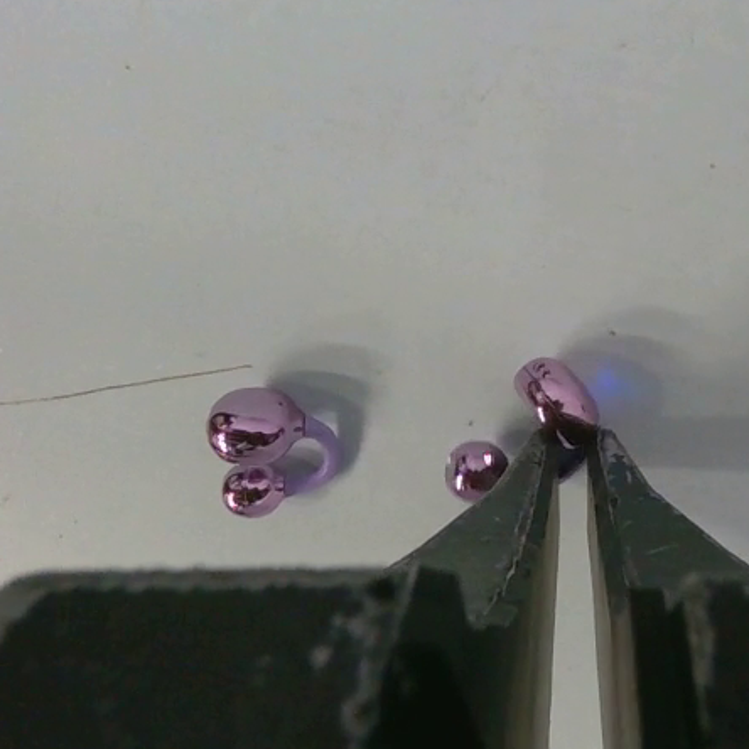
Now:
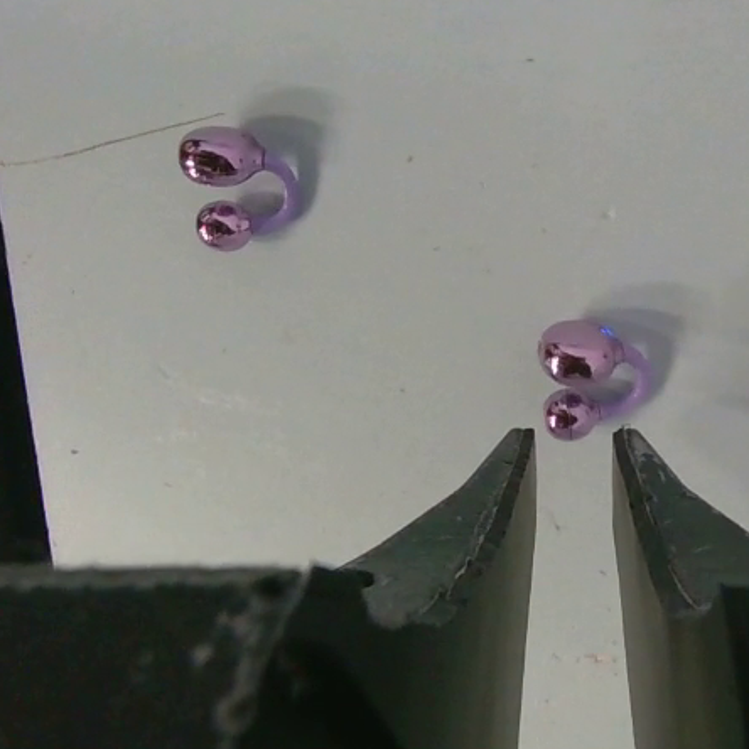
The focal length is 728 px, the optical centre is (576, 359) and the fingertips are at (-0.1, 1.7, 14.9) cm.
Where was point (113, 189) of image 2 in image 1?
[114, 435]
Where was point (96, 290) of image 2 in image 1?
[90, 536]
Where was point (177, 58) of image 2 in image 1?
[196, 306]
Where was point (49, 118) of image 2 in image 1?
[35, 359]
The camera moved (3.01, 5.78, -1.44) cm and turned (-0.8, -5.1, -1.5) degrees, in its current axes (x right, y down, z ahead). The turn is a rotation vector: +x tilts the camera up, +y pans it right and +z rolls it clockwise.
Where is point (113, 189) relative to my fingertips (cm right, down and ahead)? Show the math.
In image 1: (114, 435)
Lens distortion: small
Corrected for the turn = (114, 435) rotated by (0.8, 5.1, 1.5) degrees = (199, 411)
Disparity in y = 411 - 189 = 222 px
Pixels from centre = 411 - 359 = 52 px
Depth = (focal length * move down - pixels from centre * move ahead) / disparity = (728 * 5.78 - 52 * (-1.44)) / 222 = (4207.84 - (-74.88)) / 222 = 4282.72 / 222 = 19.3 cm
Right of the camera = (x - centre x) * depth / focal length = (113 - 576) * 19.3 / 728 = -12.3 cm
Down from the camera = (y - centre y) * depth / focal length = (189 - 359) * 19.3 / 728 = -4.5 cm
Offset = (right, down, depth) - fingertips = (-12.3, -4.5, 19.3) - (-0.1, 1.7, 14.9) = (-12.2, -6.2, 4.4) cm
Between the fingers? no
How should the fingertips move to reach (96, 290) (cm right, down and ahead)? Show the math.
In image 1: (90, 536)
Lens distortion: small
Corrected for the turn = (90, 536) rotated by (0.8, 5.1, 1.5) degrees = (176, 505)
Disparity in y = 505 - 290 = 215 px
Pixels from centre = 505 - 359 = 146 px
Depth = (focal length * move down - pixels from centre * move ahead) / disparity = (728 * 5.78 - 146 * (-1.44)) / 215 = (4207.84 - (-210.24)) / 215 = 4418.08 / 215 = 20.5 cm
Right of the camera = (x - centre x) * depth / focal length = (96 - 576) * 20.5 / 728 = -13.5 cm
Down from the camera = (y - centre y) * depth / focal length = (290 - 359) * 20.5 / 728 = -1.9 cm
Offset = (right, down, depth) - fingertips = (-13.5, -1.9, 20.5) - (-0.1, 1.7, 14.9) = (-13.4, -3.6, 5.6) cm
Between the fingers? no
